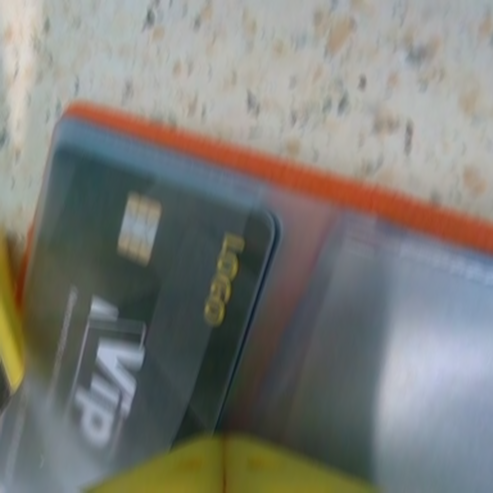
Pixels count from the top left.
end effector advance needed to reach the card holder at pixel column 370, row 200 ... 10 millimeters
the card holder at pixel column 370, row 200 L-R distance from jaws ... right: 23 millimeters
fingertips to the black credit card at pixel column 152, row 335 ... left: 15 millimeters; up: 16 millimeters; forward: 18 millimeters
